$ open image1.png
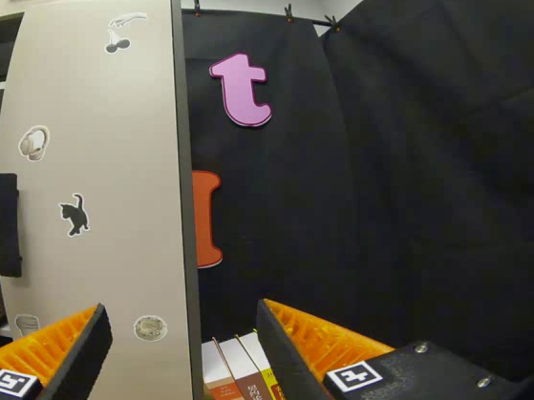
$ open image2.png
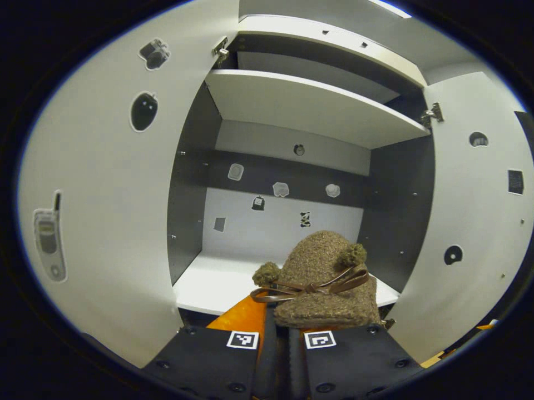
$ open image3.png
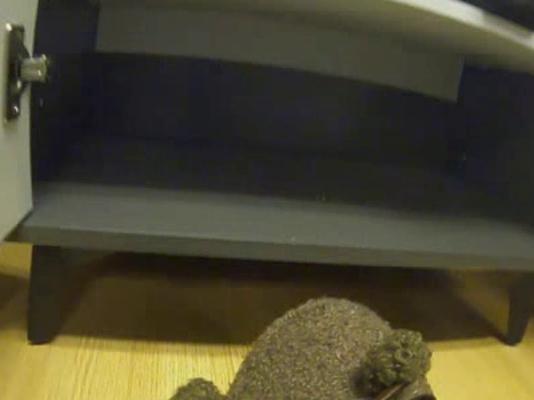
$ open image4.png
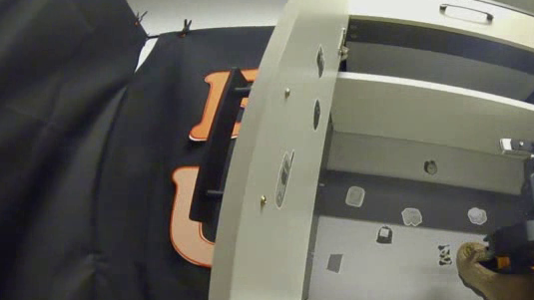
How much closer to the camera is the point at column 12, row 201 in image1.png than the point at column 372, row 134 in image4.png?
48.7cm
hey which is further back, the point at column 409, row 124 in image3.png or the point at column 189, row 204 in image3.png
The point at column 409, row 124 in image3.png
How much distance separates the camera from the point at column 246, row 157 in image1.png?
91.1cm
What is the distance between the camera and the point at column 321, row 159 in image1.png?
94.0cm
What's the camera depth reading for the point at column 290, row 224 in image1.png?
91.5cm
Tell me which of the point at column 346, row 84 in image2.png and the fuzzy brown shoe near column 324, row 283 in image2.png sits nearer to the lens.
The fuzzy brown shoe near column 324, row 283 in image2.png
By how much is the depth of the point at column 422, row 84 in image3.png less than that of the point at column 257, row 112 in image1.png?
31.5cm
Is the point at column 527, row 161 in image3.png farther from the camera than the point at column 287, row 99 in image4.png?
Yes
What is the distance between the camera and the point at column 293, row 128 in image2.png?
47.8cm
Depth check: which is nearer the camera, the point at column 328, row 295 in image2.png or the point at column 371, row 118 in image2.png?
The point at column 328, row 295 in image2.png
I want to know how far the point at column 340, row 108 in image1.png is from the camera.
98.4cm
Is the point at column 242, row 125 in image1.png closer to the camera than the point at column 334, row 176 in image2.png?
No
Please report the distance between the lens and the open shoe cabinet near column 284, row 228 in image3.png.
31.8cm
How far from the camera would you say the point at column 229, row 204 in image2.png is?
50.8cm
